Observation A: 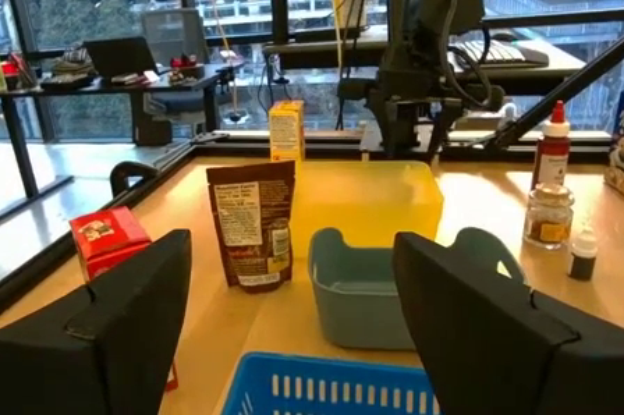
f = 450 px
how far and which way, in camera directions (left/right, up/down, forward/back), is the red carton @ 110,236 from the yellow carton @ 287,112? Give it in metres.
Left 0.140 meters, down 0.120 meters, back 0.303 meters.
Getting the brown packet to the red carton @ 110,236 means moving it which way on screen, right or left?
Left.
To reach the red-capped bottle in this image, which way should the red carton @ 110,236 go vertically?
Up.
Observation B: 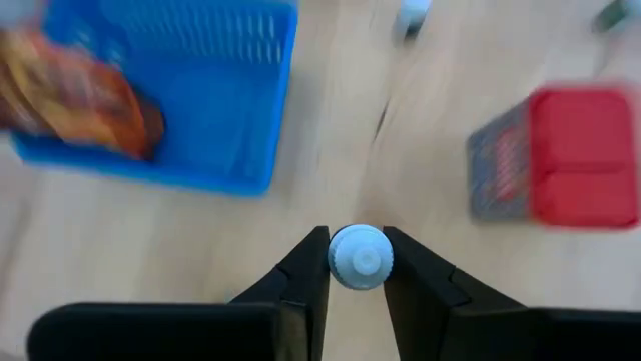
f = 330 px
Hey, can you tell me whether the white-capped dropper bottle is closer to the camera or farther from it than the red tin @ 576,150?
Closer.
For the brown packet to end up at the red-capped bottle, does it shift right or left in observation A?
Right.
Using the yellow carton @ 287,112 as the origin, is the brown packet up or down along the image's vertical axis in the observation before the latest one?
Down.
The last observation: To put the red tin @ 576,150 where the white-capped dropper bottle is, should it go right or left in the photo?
Left.
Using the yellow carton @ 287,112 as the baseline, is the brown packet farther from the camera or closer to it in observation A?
Closer.
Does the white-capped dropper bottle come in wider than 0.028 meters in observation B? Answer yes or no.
No.
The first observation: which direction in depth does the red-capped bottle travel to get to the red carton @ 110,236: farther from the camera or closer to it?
Closer.
